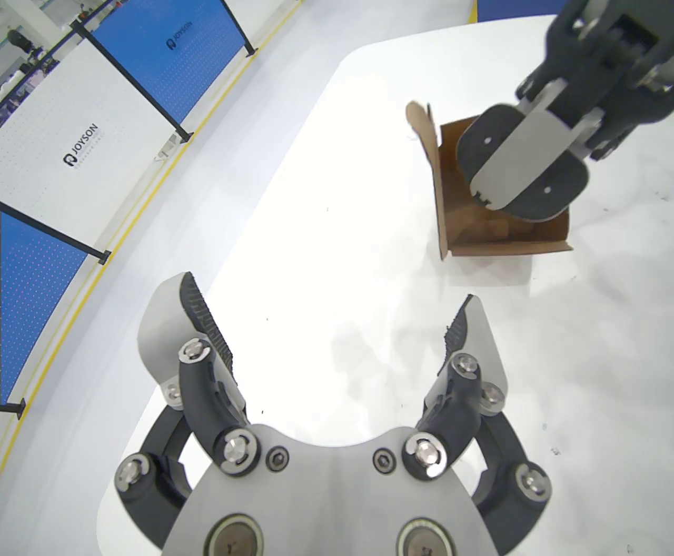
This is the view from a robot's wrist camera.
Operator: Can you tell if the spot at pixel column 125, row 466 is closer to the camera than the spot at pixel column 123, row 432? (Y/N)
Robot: Y
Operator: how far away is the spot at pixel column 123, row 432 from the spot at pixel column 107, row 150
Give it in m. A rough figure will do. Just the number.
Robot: 2.25
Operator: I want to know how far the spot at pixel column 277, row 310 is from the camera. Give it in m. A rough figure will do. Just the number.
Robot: 0.33
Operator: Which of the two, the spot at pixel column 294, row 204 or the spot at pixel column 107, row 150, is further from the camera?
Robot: spot at pixel column 107, row 150
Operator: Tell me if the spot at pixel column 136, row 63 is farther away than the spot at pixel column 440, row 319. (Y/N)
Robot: Y
